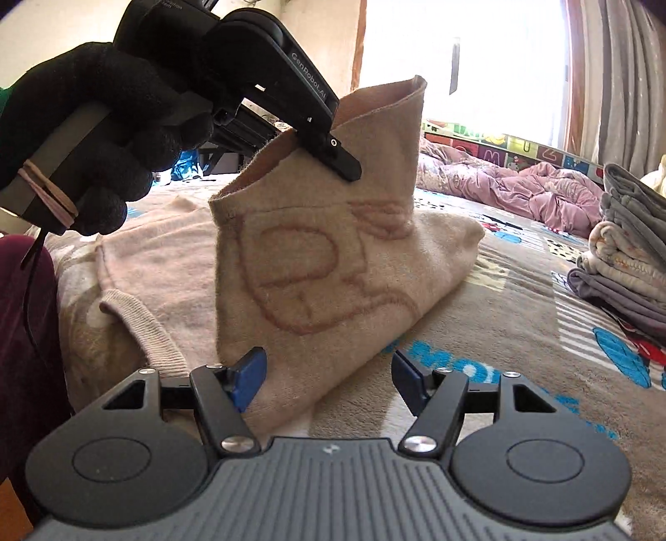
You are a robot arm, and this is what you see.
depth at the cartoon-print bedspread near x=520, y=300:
32 centimeters
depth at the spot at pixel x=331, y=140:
17 centimeters
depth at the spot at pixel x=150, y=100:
10 centimeters
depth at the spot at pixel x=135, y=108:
10 centimeters
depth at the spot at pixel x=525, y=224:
94 centimeters
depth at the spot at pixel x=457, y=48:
141 centimeters
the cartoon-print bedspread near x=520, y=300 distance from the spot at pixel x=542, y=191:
126 centimeters
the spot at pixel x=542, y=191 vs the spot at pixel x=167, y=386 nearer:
The spot at pixel x=167, y=386
